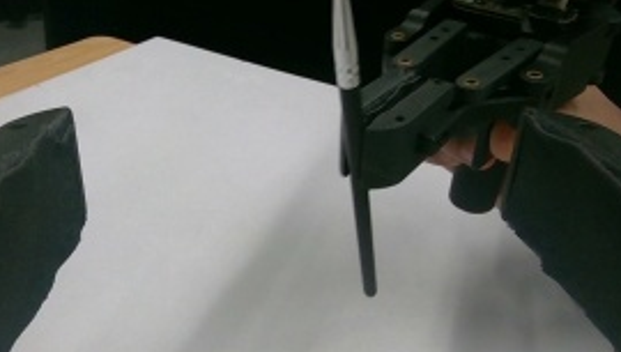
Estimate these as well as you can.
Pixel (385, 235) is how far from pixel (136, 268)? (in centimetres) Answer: 17.0 centimetres
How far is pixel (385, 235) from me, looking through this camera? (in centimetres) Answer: 36.0 centimetres
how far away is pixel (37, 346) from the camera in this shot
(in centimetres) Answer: 23.6 centimetres
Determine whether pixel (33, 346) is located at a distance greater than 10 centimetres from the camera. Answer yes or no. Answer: Yes
